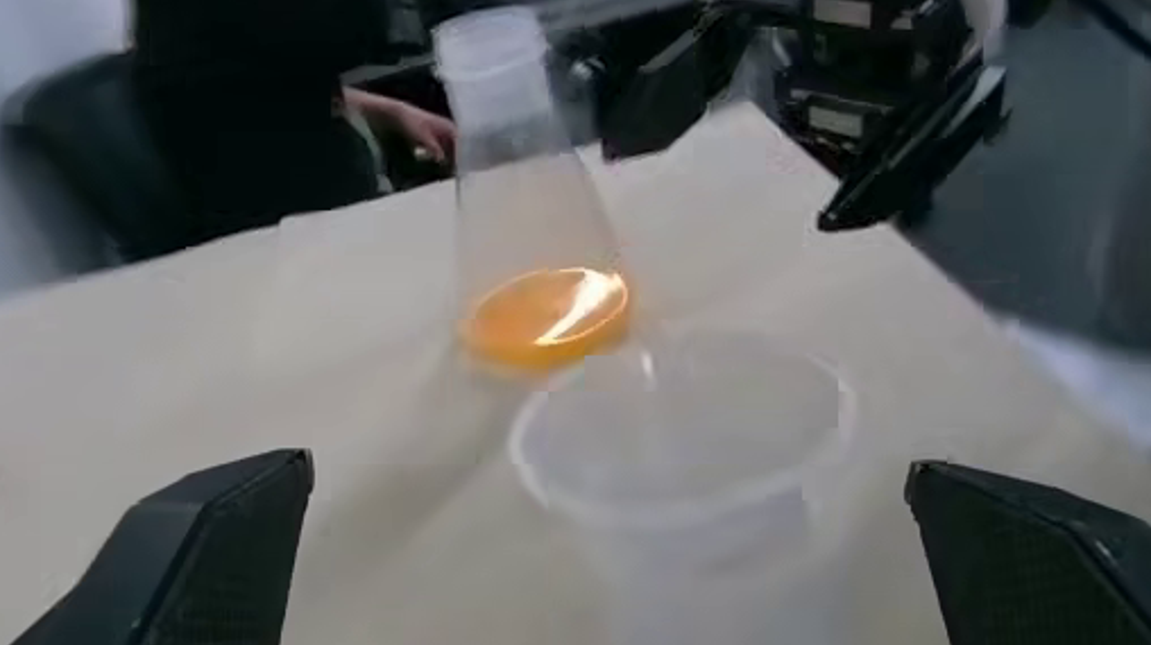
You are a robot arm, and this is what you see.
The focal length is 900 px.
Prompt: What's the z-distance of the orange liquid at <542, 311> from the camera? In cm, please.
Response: 47.4cm

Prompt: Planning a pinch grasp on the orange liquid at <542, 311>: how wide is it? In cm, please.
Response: 5.3cm

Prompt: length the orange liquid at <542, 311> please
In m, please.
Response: 0.088m

